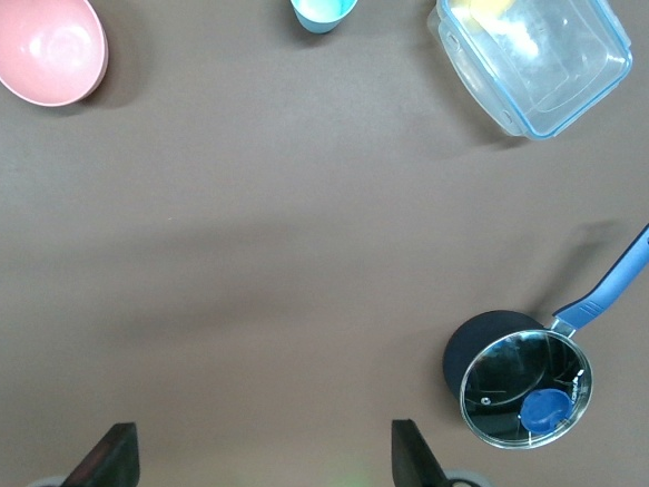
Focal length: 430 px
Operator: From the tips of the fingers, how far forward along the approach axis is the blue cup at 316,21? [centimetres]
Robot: 33.7 cm
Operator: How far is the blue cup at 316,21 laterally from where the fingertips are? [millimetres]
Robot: Right: 37 mm
